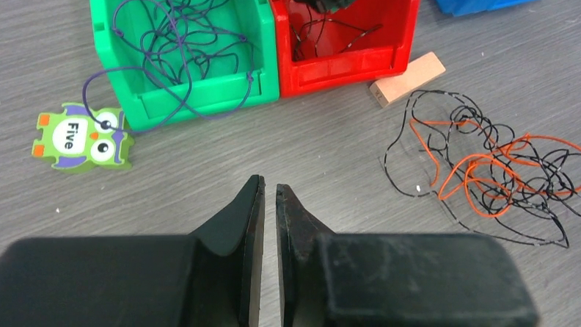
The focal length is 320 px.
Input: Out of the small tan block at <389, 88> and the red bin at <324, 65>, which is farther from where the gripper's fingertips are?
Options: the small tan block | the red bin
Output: the small tan block
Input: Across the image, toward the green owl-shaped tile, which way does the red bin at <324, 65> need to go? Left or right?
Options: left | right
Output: left
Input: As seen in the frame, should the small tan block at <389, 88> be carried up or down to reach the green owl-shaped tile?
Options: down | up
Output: down
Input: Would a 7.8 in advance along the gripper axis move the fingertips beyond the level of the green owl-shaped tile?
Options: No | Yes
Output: Yes
